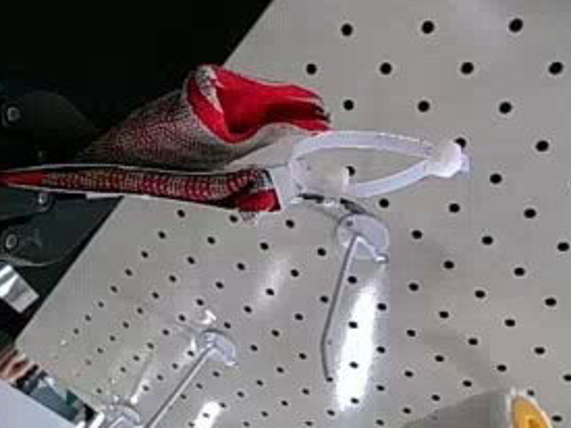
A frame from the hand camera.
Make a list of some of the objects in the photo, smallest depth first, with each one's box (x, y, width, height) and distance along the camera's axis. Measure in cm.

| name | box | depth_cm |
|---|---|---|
| white metal hook | [320, 214, 70, 164] | 29.0 |
| white metal hook | [145, 330, 92, 98] | 38.2 |

